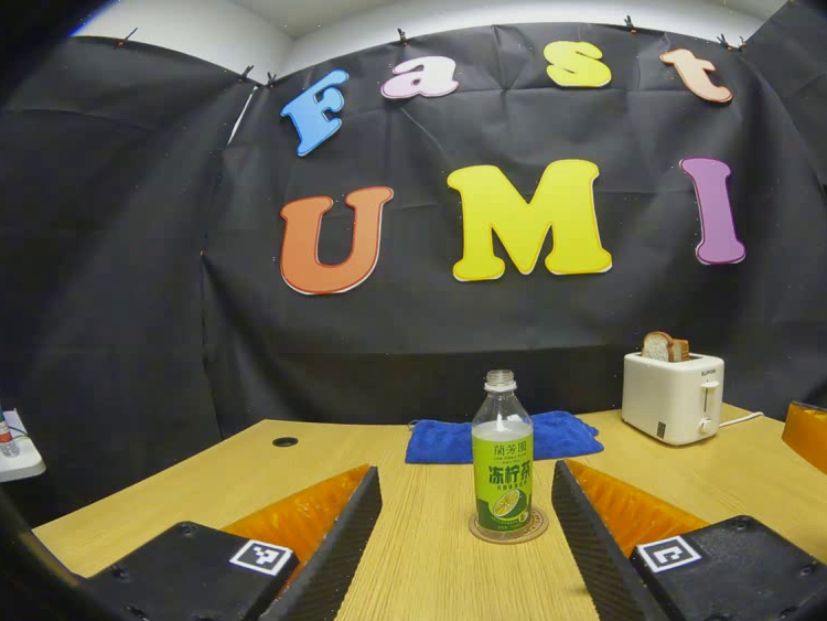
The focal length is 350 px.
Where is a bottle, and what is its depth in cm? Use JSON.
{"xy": [503, 456], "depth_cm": 28.5}
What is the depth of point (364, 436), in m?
0.642
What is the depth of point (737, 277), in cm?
64.3
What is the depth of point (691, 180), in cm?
64.3
